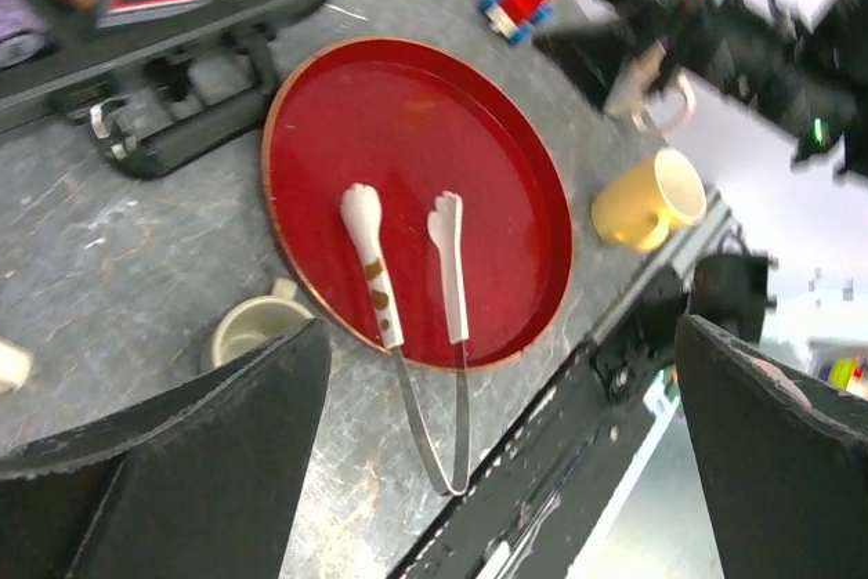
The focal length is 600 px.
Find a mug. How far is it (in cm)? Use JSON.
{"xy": [650, 205], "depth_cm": 59.3}
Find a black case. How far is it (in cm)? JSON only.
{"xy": [100, 61], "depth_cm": 34.5}
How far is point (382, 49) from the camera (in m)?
0.532
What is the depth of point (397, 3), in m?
0.586
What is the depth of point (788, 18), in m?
0.370
